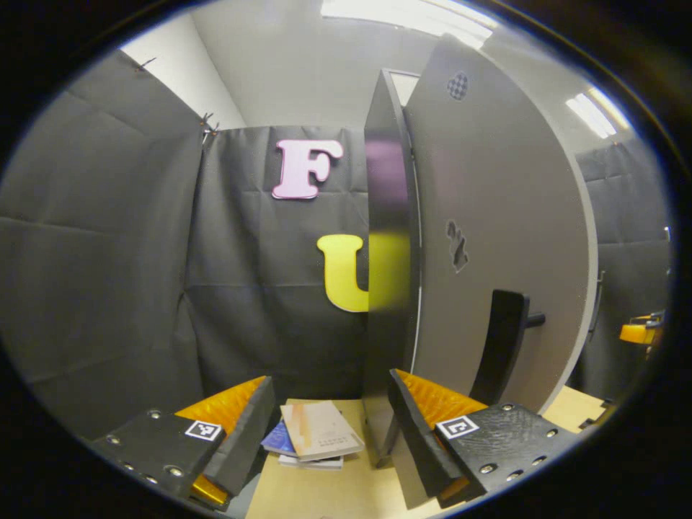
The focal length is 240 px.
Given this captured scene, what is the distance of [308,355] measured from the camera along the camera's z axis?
859 mm

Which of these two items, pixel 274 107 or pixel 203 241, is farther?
pixel 274 107

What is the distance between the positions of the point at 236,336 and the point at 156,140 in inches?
39.60

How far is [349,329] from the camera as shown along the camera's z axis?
2.845ft

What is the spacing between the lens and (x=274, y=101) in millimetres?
1864

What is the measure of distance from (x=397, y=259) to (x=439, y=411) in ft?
1.10

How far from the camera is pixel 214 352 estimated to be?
79.4 cm

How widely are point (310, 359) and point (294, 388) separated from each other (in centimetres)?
19.2

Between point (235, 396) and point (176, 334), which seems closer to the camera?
point (235, 396)

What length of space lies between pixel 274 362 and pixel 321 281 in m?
0.44

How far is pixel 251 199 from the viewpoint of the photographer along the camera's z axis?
2.879 ft

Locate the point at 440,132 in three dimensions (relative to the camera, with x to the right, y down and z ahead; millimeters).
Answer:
(144, -213, 272)

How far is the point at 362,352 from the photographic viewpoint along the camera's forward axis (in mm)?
861

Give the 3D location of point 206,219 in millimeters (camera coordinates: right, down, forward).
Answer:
(-587, -199, 836)

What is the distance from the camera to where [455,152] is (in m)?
0.25

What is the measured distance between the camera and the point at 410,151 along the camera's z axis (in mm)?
349

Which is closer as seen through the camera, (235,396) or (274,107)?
(235,396)

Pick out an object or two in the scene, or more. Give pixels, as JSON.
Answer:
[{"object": "light wooden floor", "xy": [322, 490]}]
